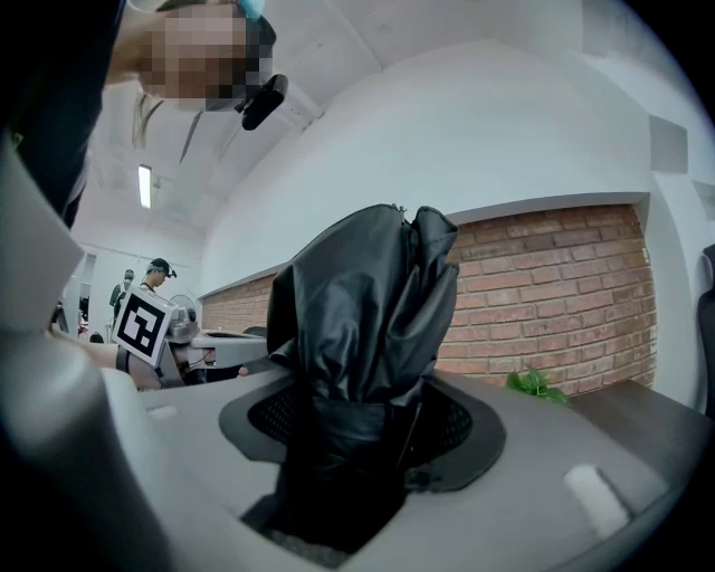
The distance between the lens and pixel (382, 255) is 8.3 centimetres.
The image puts pixel (225, 152) at a depth of 143.2 centimetres.
Looking at the folded umbrella @ (363, 303) and pixel (463, 257), what sits nearer the lens is the folded umbrella @ (363, 303).
From the lens, pixel (296, 145) is about 113.4 centimetres away.
Pixel (263, 322) is farther from the camera than pixel (413, 377) by 112.4 centimetres.
Measured in 3D, the distance from pixel (225, 152) to pixel (413, 377) is 275.8 centimetres.
The distance from the camera to pixel (374, 412) is 7.5 centimetres.
Measured in 3D, the distance from pixel (374, 412) to the folded umbrella @ (363, 303) is 5.9 centimetres.
